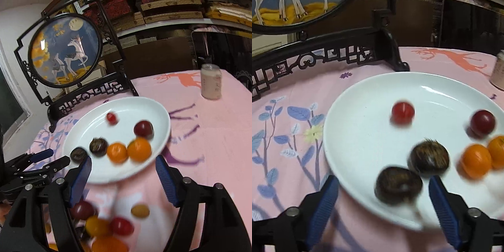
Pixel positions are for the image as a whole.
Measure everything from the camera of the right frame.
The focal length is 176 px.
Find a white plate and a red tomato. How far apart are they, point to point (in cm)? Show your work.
White plate: at (354, 134), depth ≈ 21.3 cm
Red tomato: at (403, 113), depth ≈ 22.7 cm
Offset across the image ≈ 6.7 cm
Depth offset = 22.7 − 21.3 = 1.4 cm
Total distance = √(offset across the image² + depth offset²) = √(6.7² + 1.4²) = 6.8 cm
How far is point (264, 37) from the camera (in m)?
0.78
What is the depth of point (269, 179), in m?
0.17
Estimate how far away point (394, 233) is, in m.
0.14
